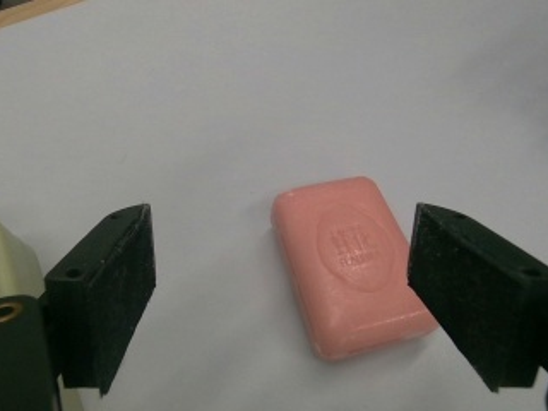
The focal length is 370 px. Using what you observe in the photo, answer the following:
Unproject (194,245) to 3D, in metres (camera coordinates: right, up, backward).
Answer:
(-0.041, -0.021, -0.189)

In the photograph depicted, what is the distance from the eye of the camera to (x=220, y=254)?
0.613 ft

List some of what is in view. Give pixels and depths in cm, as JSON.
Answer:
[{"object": "pink rectangular soap bar", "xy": [351, 266], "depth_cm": 15.8}]

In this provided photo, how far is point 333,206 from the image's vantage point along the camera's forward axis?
0.174 meters

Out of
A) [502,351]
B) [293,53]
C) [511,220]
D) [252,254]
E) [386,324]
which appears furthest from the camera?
[293,53]

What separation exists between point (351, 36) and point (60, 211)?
25.1 centimetres

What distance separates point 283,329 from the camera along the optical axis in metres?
0.168

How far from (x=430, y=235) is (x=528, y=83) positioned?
0.254m

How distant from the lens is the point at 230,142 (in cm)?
23.1

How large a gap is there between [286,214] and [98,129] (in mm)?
142

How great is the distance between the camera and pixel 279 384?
0.508ft

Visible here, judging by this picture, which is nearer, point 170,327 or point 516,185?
point 170,327

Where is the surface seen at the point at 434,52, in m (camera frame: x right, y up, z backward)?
(0.122, 0.118, -0.296)

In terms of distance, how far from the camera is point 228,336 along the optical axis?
6.47 inches

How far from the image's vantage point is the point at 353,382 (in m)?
0.158

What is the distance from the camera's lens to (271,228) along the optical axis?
7.77 inches

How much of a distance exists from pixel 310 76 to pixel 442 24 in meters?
0.136

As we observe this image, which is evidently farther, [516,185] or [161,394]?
[516,185]
